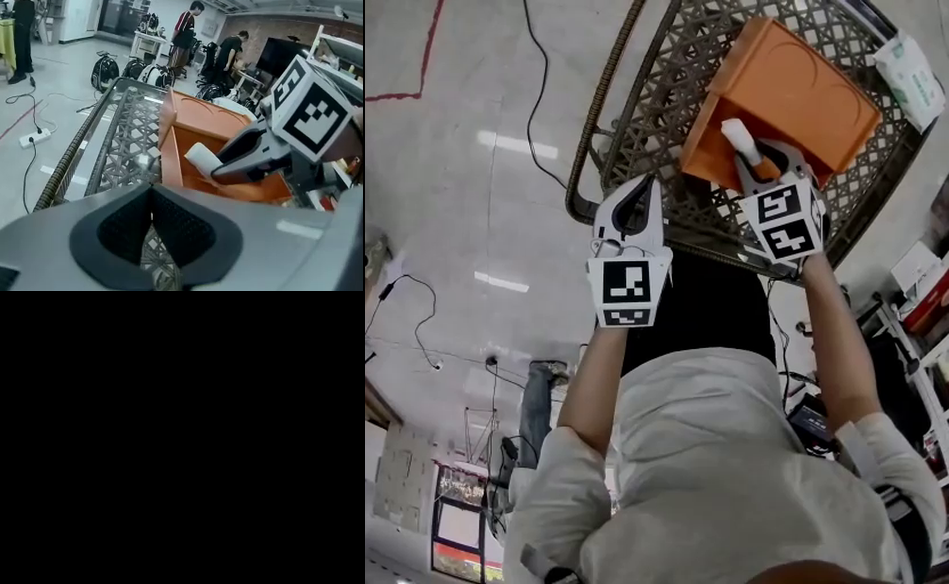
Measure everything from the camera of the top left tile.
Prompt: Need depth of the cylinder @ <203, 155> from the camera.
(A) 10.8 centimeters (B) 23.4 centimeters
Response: B

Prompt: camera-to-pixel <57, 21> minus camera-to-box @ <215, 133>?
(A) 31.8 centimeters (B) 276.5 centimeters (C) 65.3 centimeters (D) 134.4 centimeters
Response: D

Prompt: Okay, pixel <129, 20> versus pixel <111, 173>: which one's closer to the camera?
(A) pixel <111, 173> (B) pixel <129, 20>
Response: A

